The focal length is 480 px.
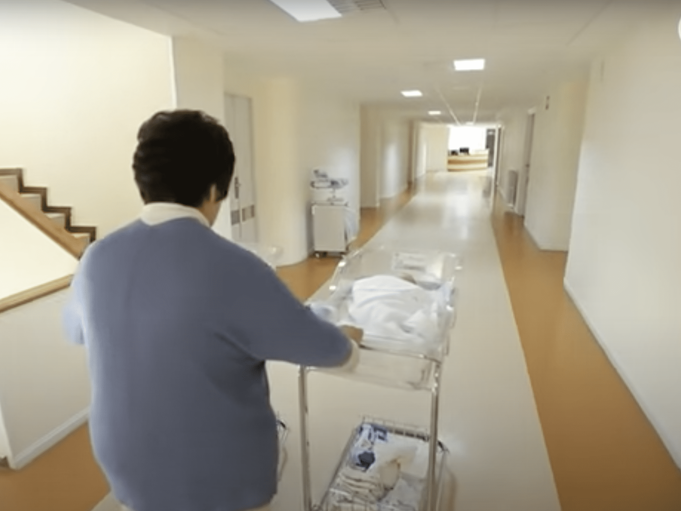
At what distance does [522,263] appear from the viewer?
20.1 feet

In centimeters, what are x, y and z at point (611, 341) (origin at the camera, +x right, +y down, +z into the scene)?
(190, 60, 356)

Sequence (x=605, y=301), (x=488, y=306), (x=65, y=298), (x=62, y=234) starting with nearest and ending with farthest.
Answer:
(x=65, y=298) < (x=62, y=234) < (x=605, y=301) < (x=488, y=306)

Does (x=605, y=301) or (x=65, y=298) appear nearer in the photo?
(x=65, y=298)

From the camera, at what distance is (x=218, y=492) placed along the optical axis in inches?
41.5

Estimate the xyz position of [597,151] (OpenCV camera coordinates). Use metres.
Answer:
(2.21, -0.90, 4.36)

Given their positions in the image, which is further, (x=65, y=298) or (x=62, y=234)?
(x=62, y=234)

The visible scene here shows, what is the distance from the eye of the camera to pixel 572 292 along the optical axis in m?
4.86

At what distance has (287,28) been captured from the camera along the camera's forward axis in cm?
314

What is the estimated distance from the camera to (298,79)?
5.52 m

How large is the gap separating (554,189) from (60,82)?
19.1 feet

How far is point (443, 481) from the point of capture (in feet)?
7.45

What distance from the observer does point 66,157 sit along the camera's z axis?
4.00 m

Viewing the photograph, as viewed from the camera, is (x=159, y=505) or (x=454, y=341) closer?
(x=159, y=505)

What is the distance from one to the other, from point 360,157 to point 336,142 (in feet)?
10.3

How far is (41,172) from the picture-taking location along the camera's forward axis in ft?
13.7

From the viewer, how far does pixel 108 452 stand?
1.05 m

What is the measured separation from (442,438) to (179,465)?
1.89 metres

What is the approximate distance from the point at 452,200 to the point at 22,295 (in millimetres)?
10674

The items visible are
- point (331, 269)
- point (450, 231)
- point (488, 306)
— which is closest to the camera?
point (488, 306)

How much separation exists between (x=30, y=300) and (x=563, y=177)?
20.0 ft

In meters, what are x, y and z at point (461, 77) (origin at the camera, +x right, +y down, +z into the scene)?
(1.41, -2.09, 5.77)

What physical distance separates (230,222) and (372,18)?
201 cm
